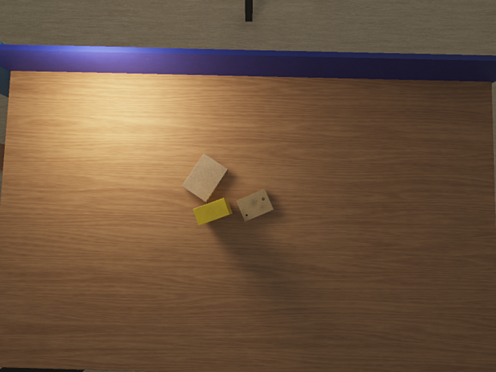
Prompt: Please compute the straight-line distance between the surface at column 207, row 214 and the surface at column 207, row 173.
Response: 21 cm

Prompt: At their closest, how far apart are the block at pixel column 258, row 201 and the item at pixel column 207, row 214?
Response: 3 cm

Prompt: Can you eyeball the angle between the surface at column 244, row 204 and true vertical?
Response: 90 degrees

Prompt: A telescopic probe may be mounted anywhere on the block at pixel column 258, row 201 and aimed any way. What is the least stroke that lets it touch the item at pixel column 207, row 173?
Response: 10 cm

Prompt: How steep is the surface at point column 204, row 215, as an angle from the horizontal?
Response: 0 degrees

